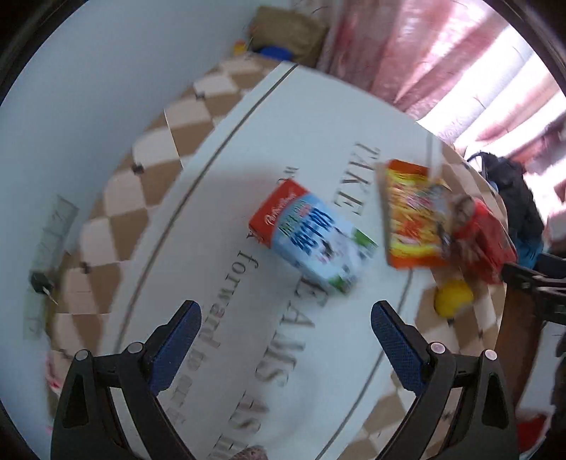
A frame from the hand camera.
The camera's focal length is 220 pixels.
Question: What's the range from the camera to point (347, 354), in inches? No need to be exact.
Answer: About 7 in from the camera.

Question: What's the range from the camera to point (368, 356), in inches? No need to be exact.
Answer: About 7 in from the camera.

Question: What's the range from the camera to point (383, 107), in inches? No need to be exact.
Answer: About 10 in from the camera.

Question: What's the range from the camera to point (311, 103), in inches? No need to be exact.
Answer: About 10 in from the camera.

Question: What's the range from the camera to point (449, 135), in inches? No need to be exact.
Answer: About 26 in from the camera.

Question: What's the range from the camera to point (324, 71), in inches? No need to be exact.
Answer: About 28 in from the camera.

